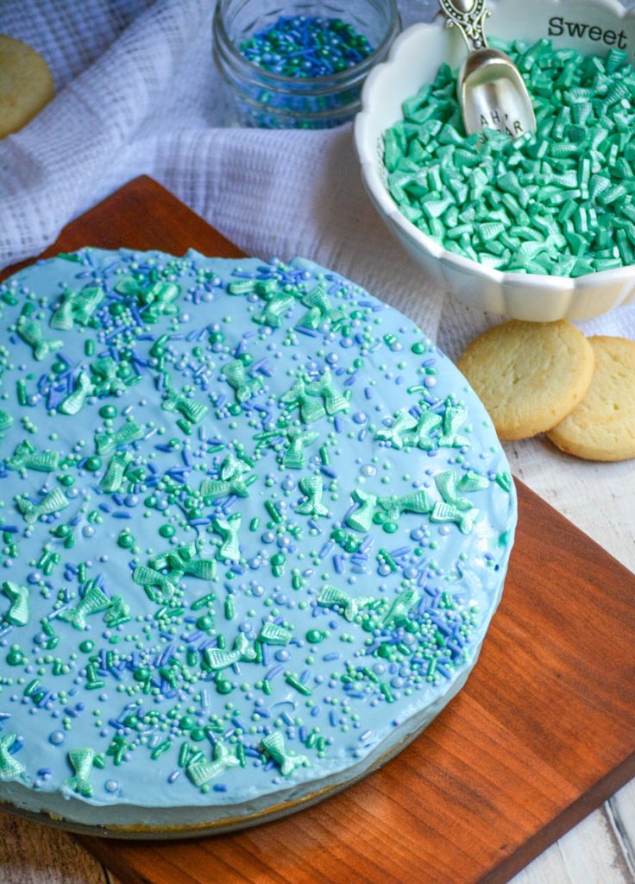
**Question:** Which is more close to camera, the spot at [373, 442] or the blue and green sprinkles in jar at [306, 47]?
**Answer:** spot at [373, 442]

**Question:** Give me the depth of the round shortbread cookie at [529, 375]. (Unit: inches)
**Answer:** 28

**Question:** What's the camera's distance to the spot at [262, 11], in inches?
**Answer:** 32

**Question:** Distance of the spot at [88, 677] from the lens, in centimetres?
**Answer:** 61

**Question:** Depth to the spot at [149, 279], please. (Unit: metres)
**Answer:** 0.70

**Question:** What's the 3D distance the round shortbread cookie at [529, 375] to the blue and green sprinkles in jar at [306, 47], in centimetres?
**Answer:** 21

